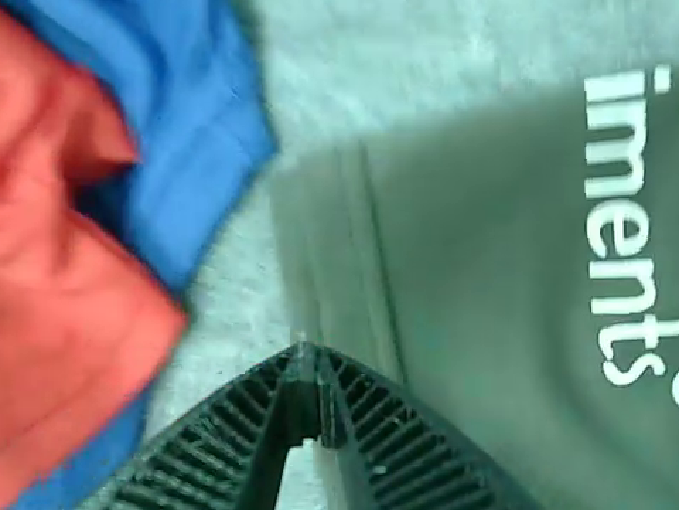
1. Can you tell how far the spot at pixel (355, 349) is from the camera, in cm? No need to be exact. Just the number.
16
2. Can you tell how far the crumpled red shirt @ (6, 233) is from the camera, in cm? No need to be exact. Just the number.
15
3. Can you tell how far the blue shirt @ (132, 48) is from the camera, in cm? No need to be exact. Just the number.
16
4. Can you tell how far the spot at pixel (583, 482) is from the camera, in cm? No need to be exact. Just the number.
15
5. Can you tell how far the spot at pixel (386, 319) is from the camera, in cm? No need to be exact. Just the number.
16
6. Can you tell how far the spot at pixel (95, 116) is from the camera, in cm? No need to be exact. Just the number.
16
